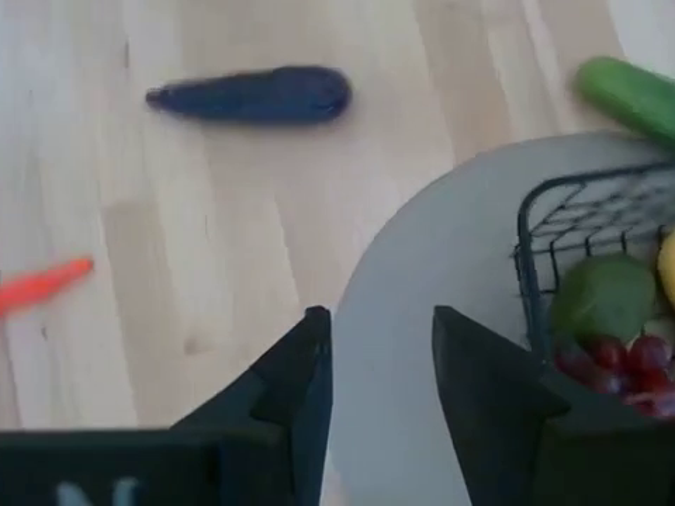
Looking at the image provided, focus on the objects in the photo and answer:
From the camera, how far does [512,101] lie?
1.131ft

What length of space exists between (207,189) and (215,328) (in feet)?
0.354

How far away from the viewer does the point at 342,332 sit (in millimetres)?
336

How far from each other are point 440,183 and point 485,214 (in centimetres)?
4.0

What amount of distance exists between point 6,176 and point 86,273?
11.1cm

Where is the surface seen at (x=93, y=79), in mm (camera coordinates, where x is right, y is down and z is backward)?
(-202, -144, -377)

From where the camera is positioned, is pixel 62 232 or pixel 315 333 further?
pixel 62 232

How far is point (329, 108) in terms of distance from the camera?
0.329 meters

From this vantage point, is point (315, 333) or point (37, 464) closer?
point (37, 464)

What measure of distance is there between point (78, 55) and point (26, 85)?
0.051 meters

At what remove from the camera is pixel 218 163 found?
359 mm

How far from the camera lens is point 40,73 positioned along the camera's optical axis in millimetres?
382

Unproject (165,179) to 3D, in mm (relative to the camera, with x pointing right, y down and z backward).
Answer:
(-136, -58, -362)

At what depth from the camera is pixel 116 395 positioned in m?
0.345

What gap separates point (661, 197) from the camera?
1.071ft

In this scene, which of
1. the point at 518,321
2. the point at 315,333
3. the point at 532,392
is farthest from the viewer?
the point at 518,321

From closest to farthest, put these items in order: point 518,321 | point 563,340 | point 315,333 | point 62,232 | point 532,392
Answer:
point 532,392 → point 315,333 → point 563,340 → point 518,321 → point 62,232

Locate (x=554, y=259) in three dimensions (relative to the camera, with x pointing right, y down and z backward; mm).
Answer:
(157, 5, -330)

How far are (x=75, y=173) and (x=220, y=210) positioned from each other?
126 mm

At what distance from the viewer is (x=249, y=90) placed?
33.1cm

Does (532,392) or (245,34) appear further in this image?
(245,34)

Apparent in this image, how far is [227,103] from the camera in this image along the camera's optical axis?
337mm
